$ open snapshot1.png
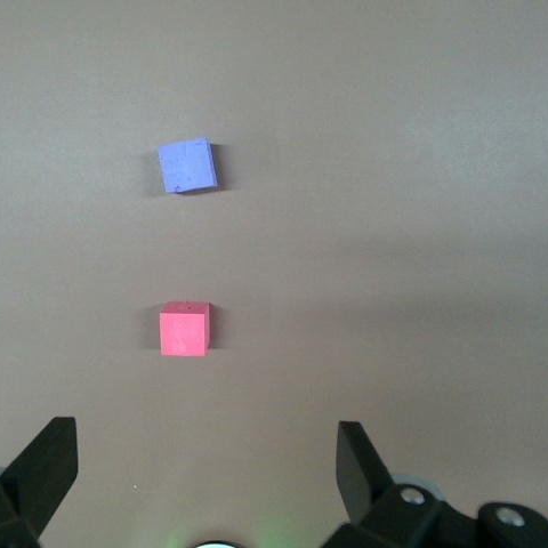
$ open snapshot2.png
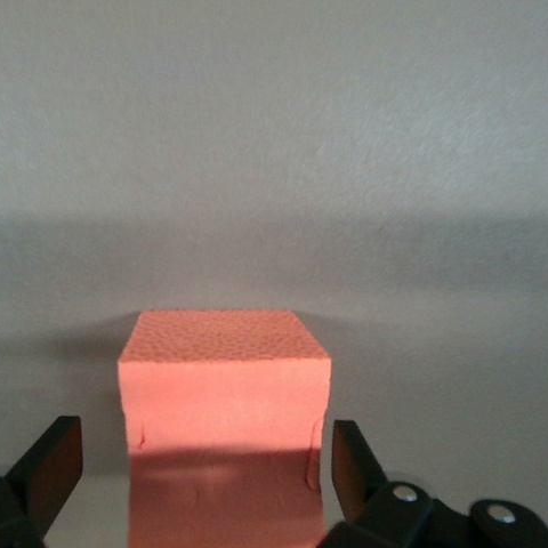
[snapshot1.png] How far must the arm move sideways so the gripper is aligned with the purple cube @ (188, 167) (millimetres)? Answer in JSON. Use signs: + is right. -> {"right_mm": -49}
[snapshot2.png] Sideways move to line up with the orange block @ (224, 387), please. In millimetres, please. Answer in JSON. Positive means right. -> {"right_mm": 7}
